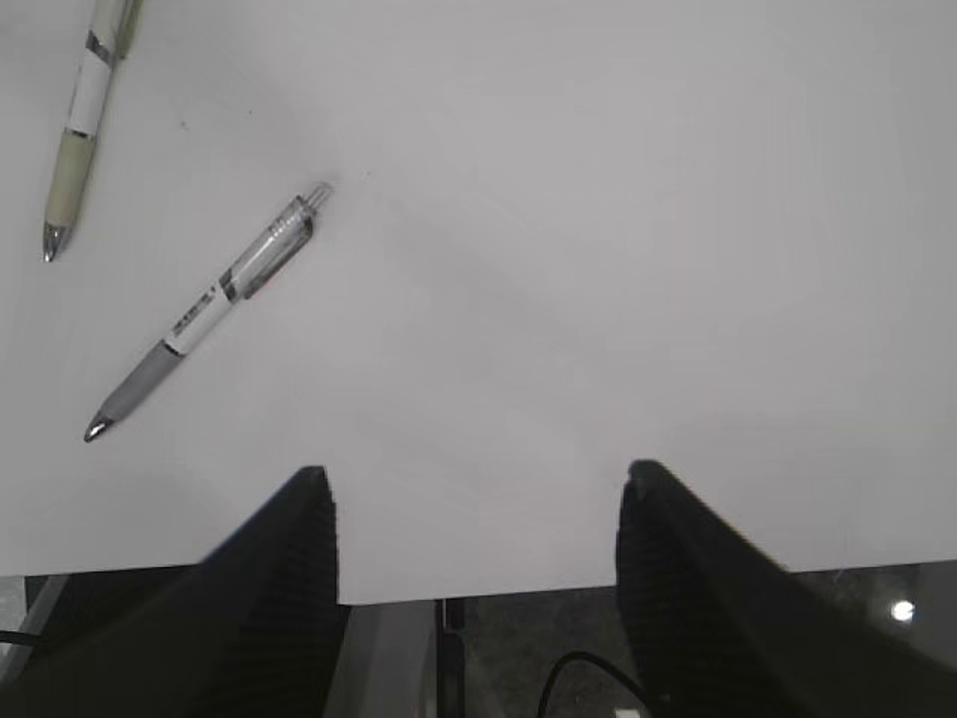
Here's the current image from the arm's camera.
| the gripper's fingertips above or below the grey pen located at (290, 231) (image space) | below |
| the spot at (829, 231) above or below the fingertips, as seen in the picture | above |
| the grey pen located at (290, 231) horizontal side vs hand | left |
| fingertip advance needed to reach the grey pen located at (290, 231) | 20.4 cm |
